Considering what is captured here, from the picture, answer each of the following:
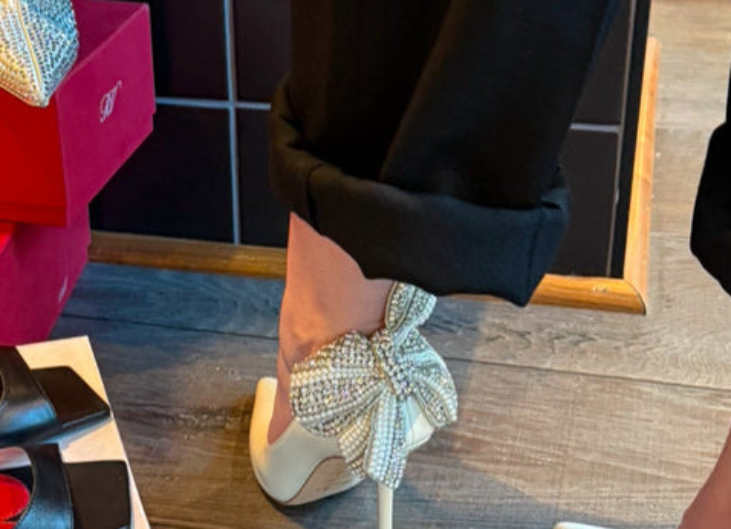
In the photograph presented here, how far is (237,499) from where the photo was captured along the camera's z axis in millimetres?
794

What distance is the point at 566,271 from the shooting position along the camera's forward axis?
1.03 metres

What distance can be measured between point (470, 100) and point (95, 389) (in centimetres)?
29

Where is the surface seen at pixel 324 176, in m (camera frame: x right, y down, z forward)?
(-0.02, -0.04, 0.56)

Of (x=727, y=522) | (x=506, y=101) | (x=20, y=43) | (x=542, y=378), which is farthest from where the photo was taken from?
(x=542, y=378)

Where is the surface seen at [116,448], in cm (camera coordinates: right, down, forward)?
(-13, 9, 66)

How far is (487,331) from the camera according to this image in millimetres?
971

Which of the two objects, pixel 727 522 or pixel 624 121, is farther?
pixel 624 121

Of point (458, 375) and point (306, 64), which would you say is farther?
point (458, 375)

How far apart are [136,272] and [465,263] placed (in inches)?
21.4

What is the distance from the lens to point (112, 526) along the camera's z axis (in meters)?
0.59

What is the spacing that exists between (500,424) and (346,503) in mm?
132

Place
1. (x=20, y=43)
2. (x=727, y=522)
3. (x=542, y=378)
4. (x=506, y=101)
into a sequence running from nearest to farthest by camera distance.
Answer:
(x=506, y=101)
(x=727, y=522)
(x=20, y=43)
(x=542, y=378)

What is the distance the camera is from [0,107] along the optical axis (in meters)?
0.81

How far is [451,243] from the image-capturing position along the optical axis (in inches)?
21.3

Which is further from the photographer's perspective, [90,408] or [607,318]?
[607,318]

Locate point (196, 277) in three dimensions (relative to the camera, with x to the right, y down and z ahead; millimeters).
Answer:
(-135, 10, 1033)

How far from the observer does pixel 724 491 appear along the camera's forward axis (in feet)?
2.10

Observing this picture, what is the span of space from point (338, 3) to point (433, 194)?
88 mm

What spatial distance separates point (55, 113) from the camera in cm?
81

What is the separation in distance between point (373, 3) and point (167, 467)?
39 centimetres

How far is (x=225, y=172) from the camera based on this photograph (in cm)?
104
